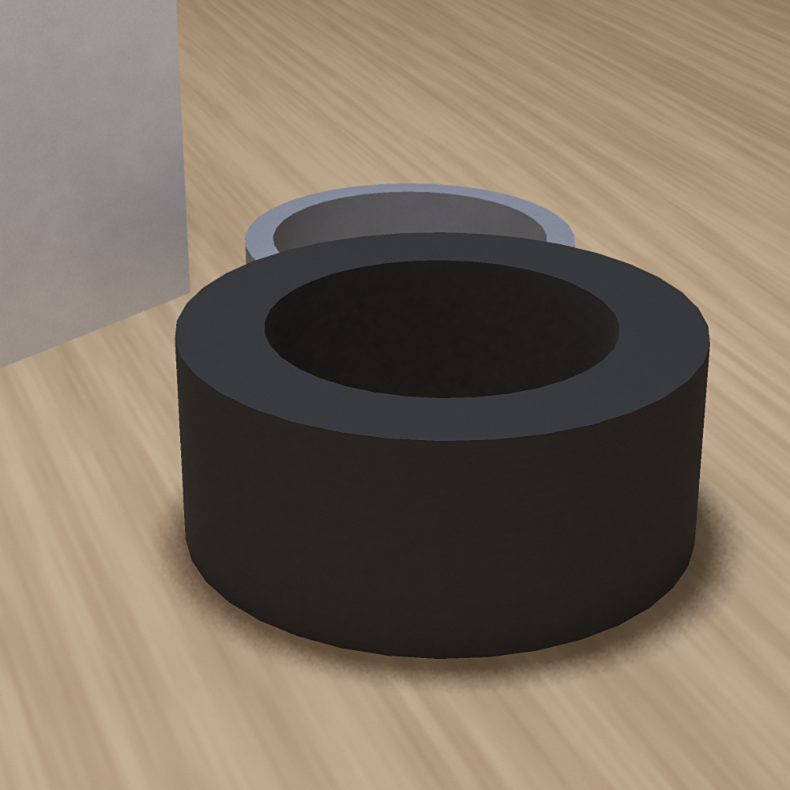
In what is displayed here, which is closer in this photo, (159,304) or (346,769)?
(346,769)

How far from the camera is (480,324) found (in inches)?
17.39

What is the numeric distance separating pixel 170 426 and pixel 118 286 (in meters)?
0.072

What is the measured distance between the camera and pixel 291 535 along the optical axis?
1.210 ft

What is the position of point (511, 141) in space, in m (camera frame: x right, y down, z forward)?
(0.042, -0.092, 0.682)

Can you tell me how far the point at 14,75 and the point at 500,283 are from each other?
13.8 centimetres

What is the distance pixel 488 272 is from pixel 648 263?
0.145m

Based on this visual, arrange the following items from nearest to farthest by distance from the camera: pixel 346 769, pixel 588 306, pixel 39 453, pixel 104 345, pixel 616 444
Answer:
pixel 346 769 → pixel 616 444 → pixel 588 306 → pixel 39 453 → pixel 104 345

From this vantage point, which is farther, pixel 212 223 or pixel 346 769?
pixel 212 223

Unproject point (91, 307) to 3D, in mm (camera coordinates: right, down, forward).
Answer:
(-84, -24, 518)

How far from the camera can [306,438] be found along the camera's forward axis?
0.358m

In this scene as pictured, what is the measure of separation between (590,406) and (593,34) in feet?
1.607

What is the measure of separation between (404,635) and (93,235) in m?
0.188

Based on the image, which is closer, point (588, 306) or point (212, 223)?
point (588, 306)

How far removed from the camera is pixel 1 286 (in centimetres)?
49.1

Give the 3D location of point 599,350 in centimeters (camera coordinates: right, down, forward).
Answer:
(4.6, -1.0, 41.9)

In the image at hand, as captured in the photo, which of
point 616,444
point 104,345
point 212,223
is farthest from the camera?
point 212,223

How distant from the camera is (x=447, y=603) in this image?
1.199ft

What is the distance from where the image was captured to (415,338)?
0.444 meters

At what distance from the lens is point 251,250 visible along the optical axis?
1.675 ft

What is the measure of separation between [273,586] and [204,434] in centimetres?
3.4

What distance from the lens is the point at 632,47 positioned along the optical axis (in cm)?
80.5

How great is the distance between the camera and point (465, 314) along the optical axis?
0.442m
